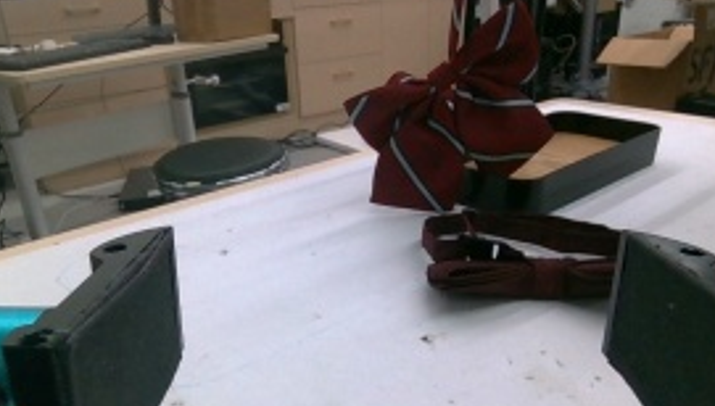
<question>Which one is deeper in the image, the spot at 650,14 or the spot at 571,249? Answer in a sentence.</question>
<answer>Out of the spot at 571,249 and the spot at 650,14, the one further from the camera is the spot at 650,14.</answer>
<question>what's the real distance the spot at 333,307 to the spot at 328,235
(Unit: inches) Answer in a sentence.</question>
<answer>The straight-line distance between the spot at 333,307 and the spot at 328,235 is 3.6in.</answer>
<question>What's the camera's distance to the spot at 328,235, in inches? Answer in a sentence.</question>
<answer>The spot at 328,235 lies at roughly 15.0in from the camera.</answer>
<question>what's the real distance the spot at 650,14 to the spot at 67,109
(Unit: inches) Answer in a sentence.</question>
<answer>As the crow flies, the spot at 650,14 to the spot at 67,109 is 139.8in.</answer>
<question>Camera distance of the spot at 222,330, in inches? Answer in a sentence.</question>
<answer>The distance from the camera to the spot at 222,330 is 11.0in.</answer>
